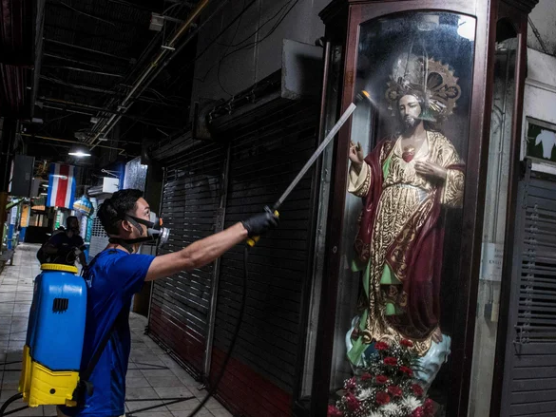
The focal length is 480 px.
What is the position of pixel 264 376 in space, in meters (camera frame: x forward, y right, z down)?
(5.89, -0.16, 2.06)

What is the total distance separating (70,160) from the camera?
90.9 ft

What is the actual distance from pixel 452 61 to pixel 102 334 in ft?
10.9

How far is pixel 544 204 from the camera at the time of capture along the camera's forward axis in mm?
4530

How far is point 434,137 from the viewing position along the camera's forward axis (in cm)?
394

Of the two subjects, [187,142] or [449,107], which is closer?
[449,107]

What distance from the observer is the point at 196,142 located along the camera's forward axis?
871 cm

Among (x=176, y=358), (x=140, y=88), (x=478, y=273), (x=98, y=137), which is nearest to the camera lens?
(x=478, y=273)

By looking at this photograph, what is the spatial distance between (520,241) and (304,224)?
2.16 meters

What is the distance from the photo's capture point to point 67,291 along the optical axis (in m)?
2.77

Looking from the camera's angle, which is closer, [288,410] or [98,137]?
[288,410]

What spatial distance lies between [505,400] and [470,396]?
498mm

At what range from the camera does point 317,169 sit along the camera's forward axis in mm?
4301

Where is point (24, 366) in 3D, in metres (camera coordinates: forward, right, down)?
(2.84, -1.52, 0.95)

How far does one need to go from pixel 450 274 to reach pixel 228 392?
4227 millimetres

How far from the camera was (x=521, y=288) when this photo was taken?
4425 mm

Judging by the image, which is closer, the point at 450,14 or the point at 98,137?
the point at 450,14

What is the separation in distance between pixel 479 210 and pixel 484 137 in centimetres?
54

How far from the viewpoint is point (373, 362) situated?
153 inches

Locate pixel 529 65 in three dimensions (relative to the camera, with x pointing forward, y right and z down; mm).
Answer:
(4594, 2368, -1351)

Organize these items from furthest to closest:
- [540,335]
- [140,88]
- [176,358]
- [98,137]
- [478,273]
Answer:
[98,137]
[140,88]
[176,358]
[540,335]
[478,273]

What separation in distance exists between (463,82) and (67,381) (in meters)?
3.49

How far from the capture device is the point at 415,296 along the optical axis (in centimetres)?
389
